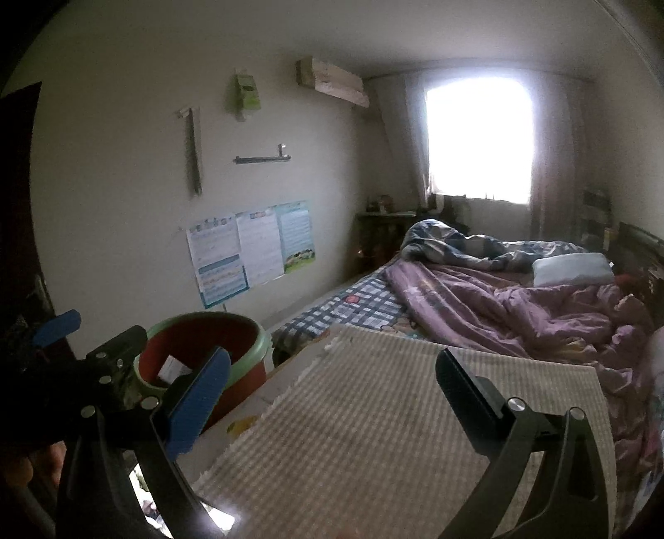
Report the depth value at the checked mat @ [374, 423]. I need it in mm. Digits only.
276
Which one is less deep in the scene, the point at [533, 306] or the white carton @ [172, 367]?
white carton @ [172, 367]
Where along the depth axis is the point at [208, 285], counting from the camera in mm? Digits only.
1582
How far is the white carton @ [172, 367] away from the checked mat @ [374, 423] in mm? Digits only.
352
What's the distance from my viewpoint to the point at [303, 273] in mm? Digits only.
2325
